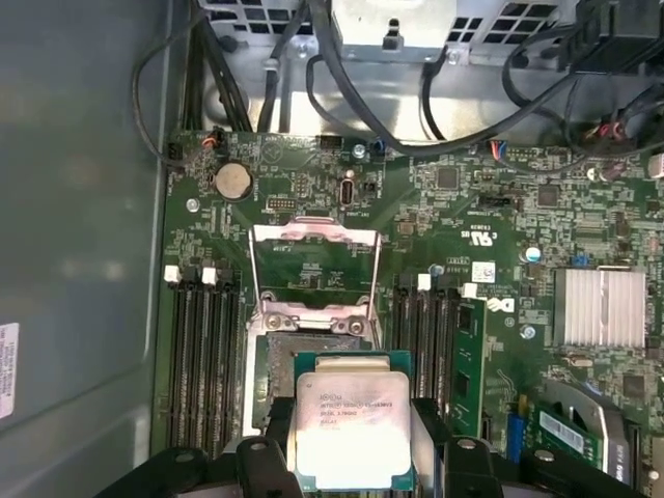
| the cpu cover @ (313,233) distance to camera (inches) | 9.3 |
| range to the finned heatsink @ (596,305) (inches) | 8.7 |
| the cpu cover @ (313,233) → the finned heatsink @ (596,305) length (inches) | 6.3 |
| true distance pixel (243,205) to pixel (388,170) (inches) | 3.4 |
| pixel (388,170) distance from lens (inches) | 9.4 |
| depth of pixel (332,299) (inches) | 9.3 |
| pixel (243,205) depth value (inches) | 9.4 |
